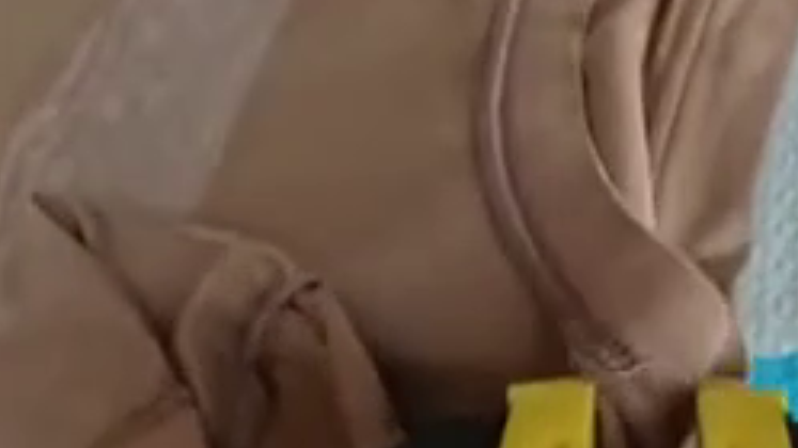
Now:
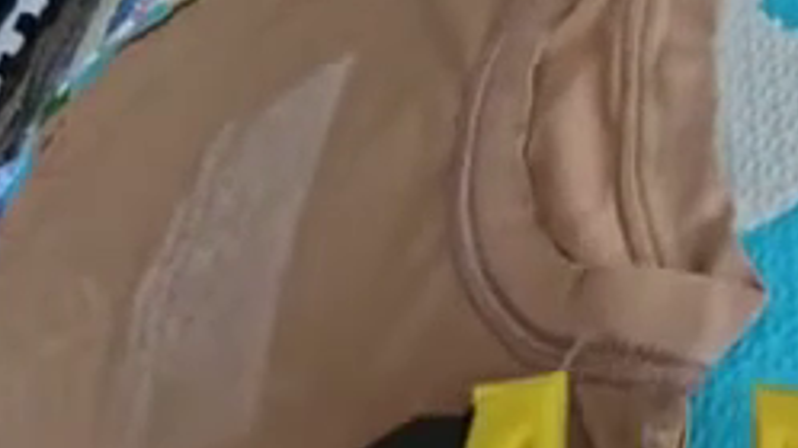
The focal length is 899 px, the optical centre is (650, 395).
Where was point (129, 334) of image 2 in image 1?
out of view
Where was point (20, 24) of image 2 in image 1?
out of view
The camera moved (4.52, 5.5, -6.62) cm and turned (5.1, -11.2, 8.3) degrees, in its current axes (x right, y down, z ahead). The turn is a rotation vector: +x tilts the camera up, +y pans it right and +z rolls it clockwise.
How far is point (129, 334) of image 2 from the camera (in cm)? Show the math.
Same point in image 1: out of view, so can't triangulate
Depth by eye ≈ 51.8 cm
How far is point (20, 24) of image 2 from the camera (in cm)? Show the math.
Same point in image 1: out of view, so can't triangulate
Depth by eye ≈ 90.0 cm
